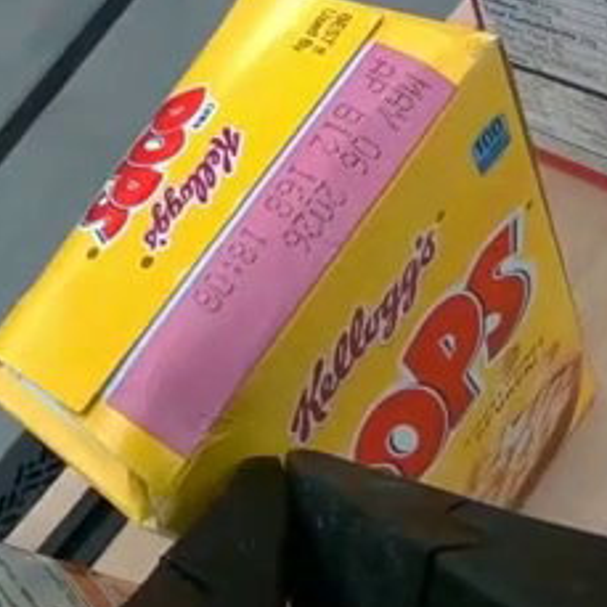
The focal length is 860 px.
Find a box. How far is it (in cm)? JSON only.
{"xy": [300, 292], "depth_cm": 10.2}
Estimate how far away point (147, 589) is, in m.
0.07
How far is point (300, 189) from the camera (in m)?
0.10
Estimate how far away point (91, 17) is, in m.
1.75
